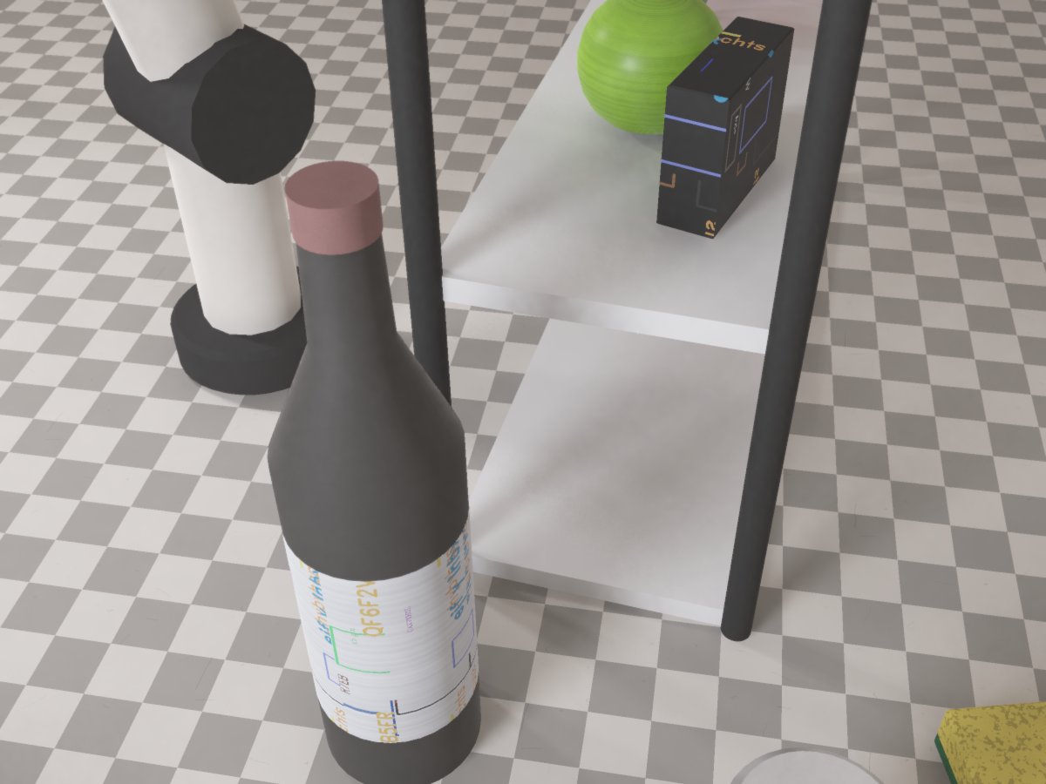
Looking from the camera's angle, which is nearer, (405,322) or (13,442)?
(13,442)

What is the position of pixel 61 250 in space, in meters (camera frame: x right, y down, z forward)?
(-0.351, -0.108, 0.885)

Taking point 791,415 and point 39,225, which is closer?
point 791,415

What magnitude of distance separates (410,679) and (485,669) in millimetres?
110

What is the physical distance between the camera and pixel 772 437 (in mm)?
509

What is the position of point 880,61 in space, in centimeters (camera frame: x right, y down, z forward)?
(34.4, -31.8, 111.7)

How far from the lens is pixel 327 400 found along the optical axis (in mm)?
408

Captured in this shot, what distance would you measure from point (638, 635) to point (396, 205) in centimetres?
45.4

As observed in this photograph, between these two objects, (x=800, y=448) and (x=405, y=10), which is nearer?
(x=405, y=10)

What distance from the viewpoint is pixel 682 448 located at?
2.279 ft

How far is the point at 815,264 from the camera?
45.0cm

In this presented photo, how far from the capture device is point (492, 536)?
643 mm

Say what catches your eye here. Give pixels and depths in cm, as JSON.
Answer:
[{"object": "box", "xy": [723, 125], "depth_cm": 49.6}]

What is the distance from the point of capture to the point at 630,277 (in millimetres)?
511

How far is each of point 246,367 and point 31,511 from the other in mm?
152

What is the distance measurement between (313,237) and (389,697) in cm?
21.7

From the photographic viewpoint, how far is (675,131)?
50.9cm

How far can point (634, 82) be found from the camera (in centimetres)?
56.4
